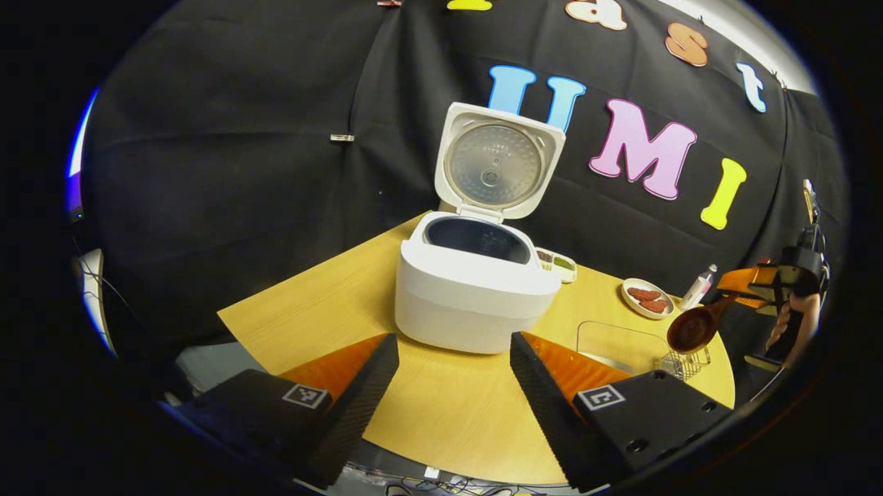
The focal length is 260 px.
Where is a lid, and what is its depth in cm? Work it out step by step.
Pixel: (499, 148)
Opposite edges: (439, 152), (550, 178)
Size in pixels = √((550 − 439)² + (178 − 152)²) = 114 px
True size ≈ 23.8 cm
Depth = focal length × true size / size in pixels = 260 × 23.8 / 114 = 54.3 cm
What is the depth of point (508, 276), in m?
0.319
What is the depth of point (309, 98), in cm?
70.5
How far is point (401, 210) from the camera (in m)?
1.032
